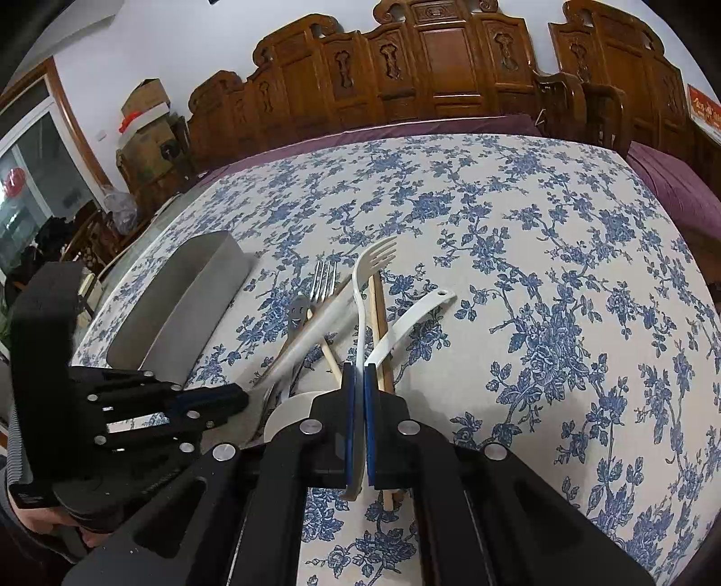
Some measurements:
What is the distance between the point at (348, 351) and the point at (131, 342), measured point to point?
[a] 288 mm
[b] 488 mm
a
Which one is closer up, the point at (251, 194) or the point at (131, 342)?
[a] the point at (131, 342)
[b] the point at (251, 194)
a
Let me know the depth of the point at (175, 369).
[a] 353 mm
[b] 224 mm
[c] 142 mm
b
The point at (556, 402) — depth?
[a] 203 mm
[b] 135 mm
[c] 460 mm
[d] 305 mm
b
